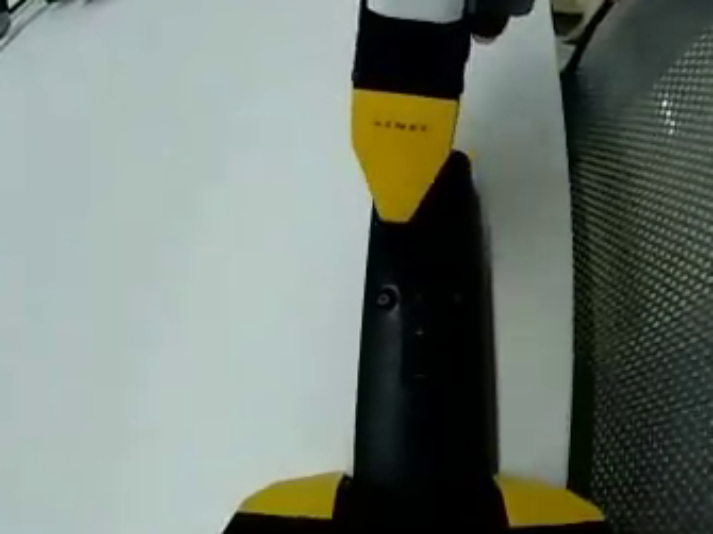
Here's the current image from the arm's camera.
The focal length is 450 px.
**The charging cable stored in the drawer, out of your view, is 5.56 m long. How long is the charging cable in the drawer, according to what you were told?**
5.56 m

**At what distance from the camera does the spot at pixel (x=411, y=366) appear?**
~12.6 cm

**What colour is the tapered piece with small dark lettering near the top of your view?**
Yellow

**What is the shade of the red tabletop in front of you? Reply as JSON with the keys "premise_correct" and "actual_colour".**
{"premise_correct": false, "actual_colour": "white"}

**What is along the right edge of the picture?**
It is a dark mesh surface with many small holes.

